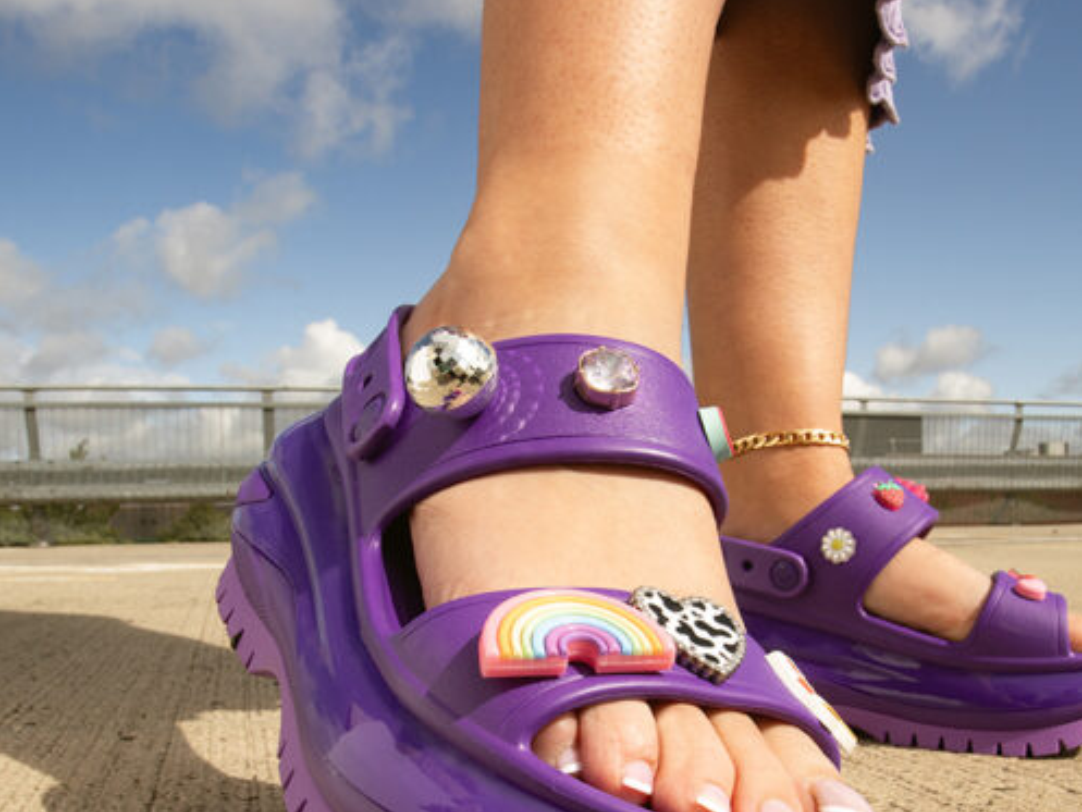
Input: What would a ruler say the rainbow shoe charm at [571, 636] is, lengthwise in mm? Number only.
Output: 54
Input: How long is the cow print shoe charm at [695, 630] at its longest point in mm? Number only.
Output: 37
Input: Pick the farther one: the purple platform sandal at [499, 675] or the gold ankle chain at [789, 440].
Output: gold ankle chain
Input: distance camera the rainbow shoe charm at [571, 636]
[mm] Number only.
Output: 452
